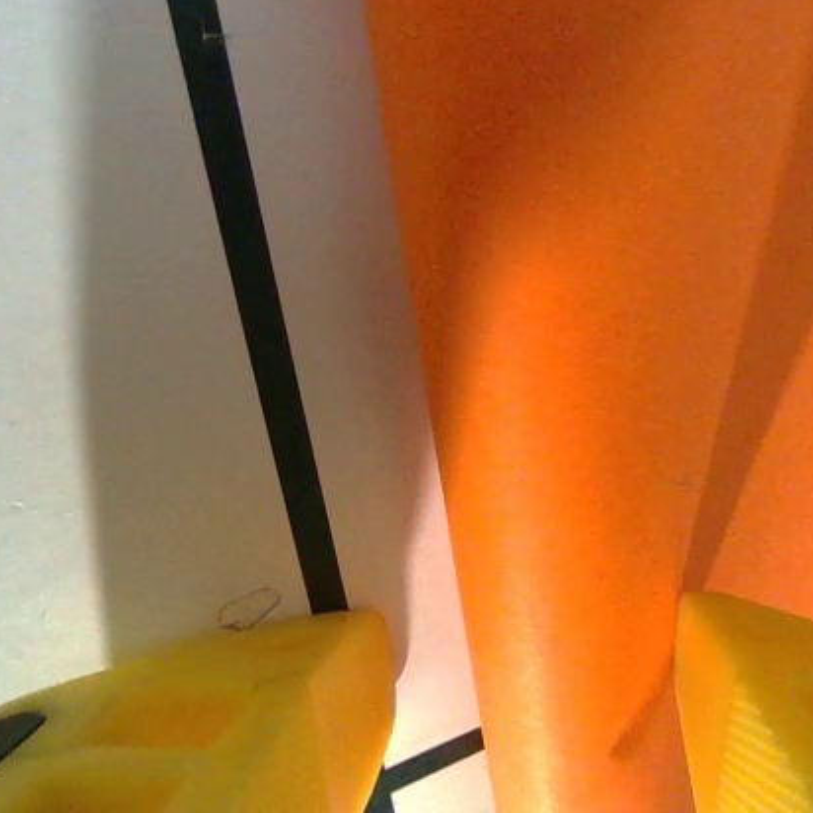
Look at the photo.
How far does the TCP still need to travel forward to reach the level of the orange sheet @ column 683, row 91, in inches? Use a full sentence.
The axial distance from the jaws to the orange sheet @ column 683, row 91 is 0.8 inches.
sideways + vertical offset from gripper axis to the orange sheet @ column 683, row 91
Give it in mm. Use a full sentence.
Aligning the claw with the orange sheet @ column 683, row 91 in the gripper's own frame takes 18 millimetres right and 59 millimetres up.
